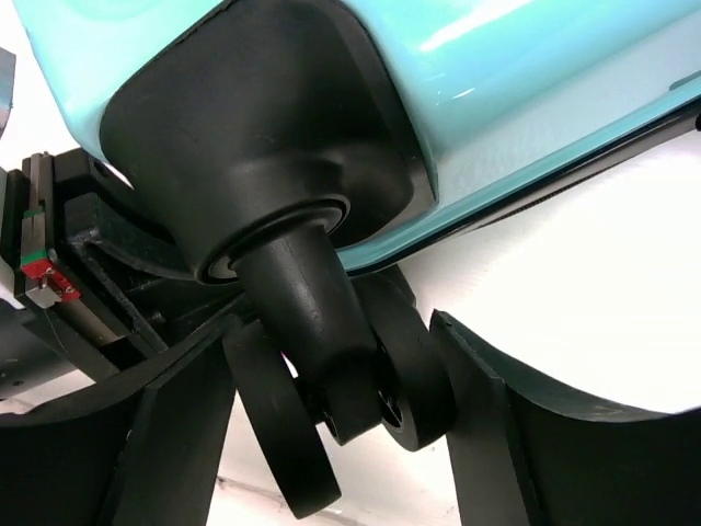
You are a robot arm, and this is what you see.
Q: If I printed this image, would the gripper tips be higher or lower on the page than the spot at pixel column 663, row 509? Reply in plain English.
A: The gripper tips are higher in the image.
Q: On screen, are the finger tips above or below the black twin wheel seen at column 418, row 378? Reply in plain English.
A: The finger tips appear above the black twin wheel seen at column 418, row 378 in the picture.
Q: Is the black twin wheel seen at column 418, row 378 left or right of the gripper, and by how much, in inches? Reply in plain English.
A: Probably 0.8in right.
